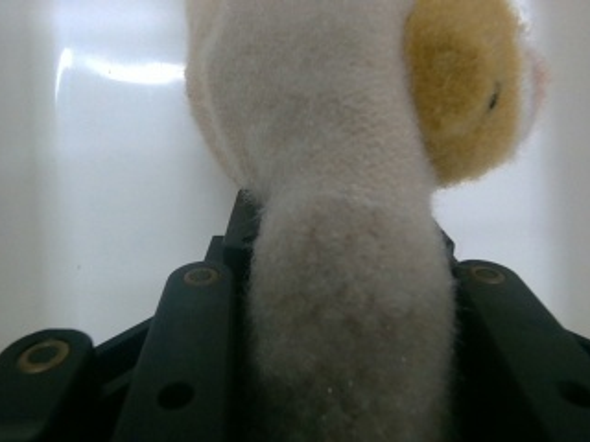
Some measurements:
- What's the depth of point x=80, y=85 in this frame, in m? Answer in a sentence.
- Judging by eye, point x=80, y=85 is 0.141 m from the camera.
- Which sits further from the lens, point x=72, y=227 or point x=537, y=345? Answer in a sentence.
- In terms of distance to the camera, between point x=537, y=345 and point x=72, y=227 the larger belongs to point x=72, y=227.
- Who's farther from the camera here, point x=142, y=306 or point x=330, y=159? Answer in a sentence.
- From the camera's viewpoint, the farther of point x=142, y=306 and point x=330, y=159 is point x=142, y=306.
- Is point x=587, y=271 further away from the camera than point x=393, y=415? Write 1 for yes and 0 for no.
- 1
